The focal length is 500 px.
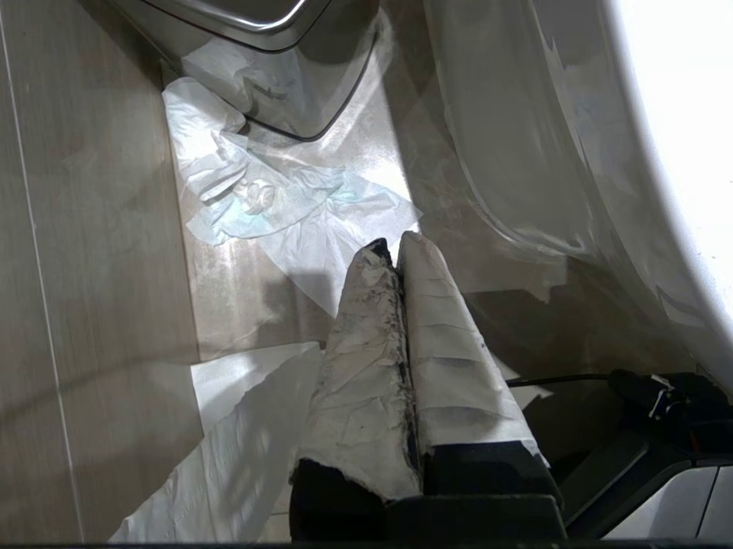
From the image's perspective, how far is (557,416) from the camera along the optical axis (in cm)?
59.2

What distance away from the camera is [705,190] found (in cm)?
20.2

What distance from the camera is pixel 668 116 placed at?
0.659 feet

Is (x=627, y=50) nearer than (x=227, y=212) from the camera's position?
Yes

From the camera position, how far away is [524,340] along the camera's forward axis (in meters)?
0.62

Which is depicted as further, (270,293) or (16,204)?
(270,293)

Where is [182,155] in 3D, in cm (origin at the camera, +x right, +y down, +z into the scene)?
(-22.4, -14.4, 59.7)

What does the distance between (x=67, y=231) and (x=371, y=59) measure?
0.42 metres

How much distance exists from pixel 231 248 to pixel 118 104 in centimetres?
20.4

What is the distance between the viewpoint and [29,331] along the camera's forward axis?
1.057 feet

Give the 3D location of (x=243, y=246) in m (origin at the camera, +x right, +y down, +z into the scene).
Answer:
(-0.154, -0.034, 0.613)

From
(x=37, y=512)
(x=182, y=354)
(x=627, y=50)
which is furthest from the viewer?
(x=182, y=354)

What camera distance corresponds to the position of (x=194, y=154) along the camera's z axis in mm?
591

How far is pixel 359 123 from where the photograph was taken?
62.5 cm

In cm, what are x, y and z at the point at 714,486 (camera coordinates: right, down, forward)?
(26.8, 16.4, 38.6)

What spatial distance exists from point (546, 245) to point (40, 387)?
0.54m

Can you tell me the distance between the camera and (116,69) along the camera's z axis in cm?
49.5

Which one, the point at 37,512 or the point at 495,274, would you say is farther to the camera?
the point at 495,274

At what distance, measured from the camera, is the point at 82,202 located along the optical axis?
15.97 inches

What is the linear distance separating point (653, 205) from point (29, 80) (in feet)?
1.36

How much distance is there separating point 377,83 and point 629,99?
46.2cm

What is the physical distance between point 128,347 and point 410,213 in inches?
14.07

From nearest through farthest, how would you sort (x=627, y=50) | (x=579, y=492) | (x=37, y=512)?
(x=627, y=50)
(x=37, y=512)
(x=579, y=492)
